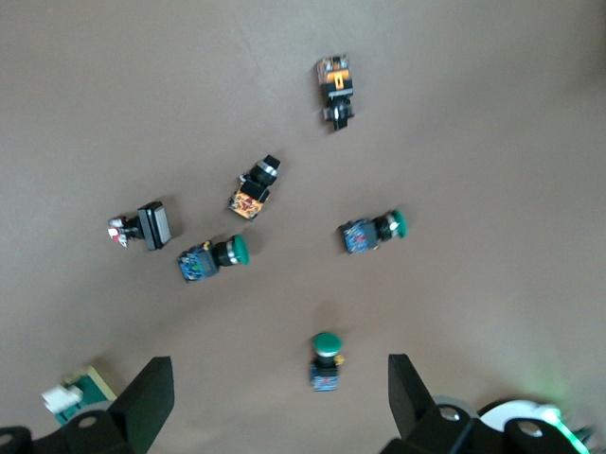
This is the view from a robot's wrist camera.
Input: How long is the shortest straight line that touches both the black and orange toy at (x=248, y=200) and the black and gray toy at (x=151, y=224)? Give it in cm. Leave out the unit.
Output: 7.1
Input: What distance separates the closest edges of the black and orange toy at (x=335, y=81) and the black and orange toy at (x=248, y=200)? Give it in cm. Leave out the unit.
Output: 7.1
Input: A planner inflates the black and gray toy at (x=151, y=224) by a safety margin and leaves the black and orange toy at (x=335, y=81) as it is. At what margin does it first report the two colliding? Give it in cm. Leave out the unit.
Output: 20.8
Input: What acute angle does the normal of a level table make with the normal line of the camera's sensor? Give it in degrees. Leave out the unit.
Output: 18
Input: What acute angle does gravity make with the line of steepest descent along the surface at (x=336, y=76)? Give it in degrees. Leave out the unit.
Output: 86
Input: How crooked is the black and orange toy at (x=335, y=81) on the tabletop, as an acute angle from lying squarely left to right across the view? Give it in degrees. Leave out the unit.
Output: 80
